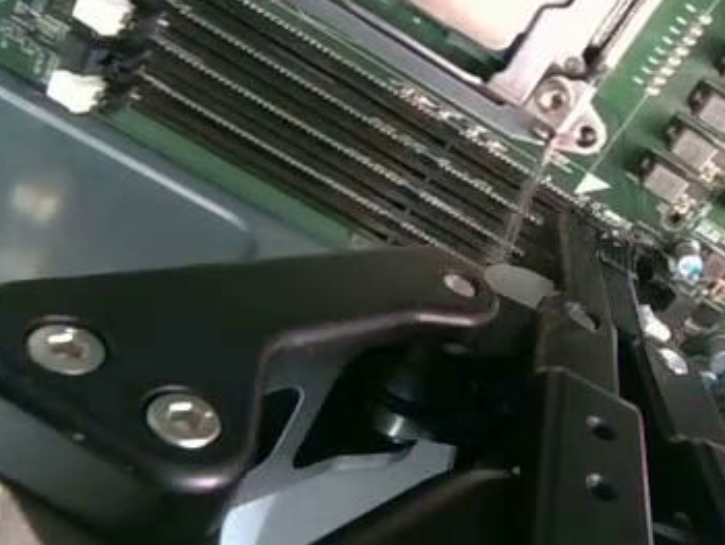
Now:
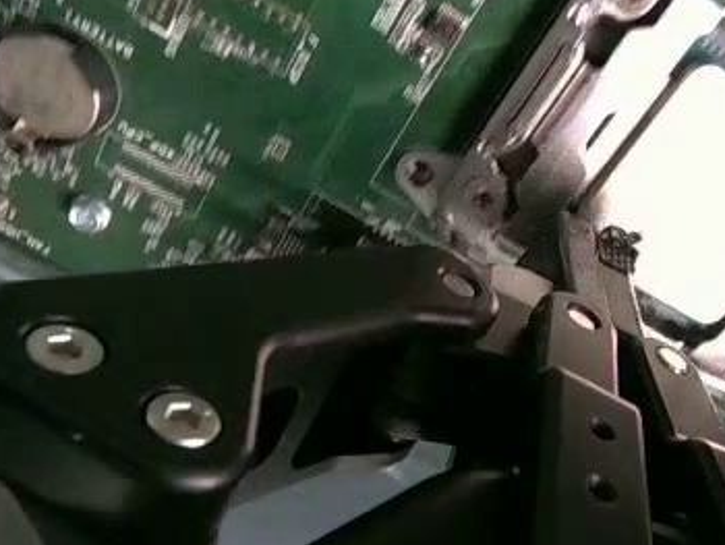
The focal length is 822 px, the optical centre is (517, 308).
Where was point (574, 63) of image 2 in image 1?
out of view
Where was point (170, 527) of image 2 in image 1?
on the gripper
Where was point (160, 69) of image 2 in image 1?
out of view
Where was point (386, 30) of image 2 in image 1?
out of view
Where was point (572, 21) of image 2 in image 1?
out of view
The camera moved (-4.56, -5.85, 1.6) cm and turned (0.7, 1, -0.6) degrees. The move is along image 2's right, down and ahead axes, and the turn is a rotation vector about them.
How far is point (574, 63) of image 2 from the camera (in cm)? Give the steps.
In image 1: out of view, so can't triangulate
Depth by eye ≈ 14.2 cm
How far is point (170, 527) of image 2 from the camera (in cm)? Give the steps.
In image 1: it moves with the camera, so can't triangulate
Depth by eye ≈ 6.9 cm
